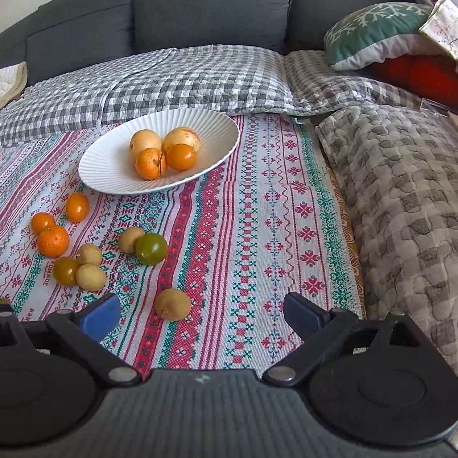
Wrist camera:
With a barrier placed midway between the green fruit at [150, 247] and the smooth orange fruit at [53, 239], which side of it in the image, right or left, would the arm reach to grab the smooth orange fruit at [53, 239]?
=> left
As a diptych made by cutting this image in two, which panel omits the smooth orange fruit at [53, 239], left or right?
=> right
